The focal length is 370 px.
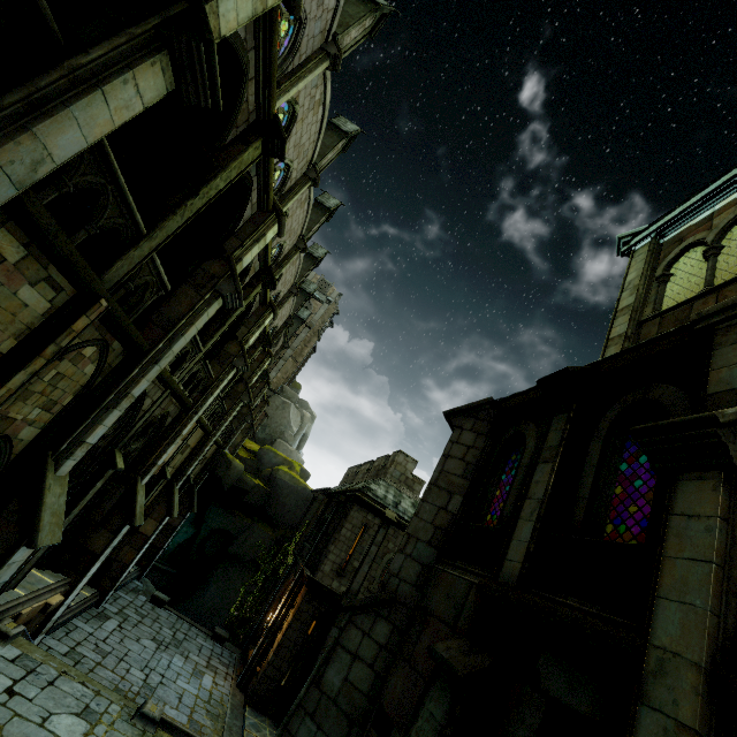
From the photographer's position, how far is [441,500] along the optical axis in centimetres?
721

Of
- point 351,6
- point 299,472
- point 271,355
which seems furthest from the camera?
point 299,472

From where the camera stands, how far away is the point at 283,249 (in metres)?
23.6

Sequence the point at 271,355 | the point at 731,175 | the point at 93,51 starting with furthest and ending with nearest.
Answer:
the point at 271,355 → the point at 731,175 → the point at 93,51

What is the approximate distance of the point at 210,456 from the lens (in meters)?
24.7

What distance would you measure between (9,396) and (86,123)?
172 inches

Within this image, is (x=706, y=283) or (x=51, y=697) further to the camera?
(x=51, y=697)

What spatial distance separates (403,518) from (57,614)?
45.8 feet

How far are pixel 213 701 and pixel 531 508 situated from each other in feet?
56.8

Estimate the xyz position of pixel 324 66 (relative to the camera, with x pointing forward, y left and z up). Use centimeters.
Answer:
(1412, 170, 1158)

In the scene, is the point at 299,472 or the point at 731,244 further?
the point at 299,472

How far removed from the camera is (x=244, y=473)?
27.8 meters

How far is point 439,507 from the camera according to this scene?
281 inches

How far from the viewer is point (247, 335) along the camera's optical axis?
15.8m

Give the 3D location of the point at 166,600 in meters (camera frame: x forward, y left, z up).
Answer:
(20.17, 11.06, -12.70)

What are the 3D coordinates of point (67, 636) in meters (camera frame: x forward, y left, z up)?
(13.38, 10.94, -9.72)

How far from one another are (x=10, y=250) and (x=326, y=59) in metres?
14.2

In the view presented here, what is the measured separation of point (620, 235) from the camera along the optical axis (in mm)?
9508

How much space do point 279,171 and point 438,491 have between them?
1740 centimetres

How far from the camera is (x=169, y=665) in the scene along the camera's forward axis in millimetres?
15469

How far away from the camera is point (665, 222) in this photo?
8.51 metres

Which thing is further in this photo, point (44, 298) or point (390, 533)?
point (390, 533)

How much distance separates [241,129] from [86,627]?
1876 centimetres
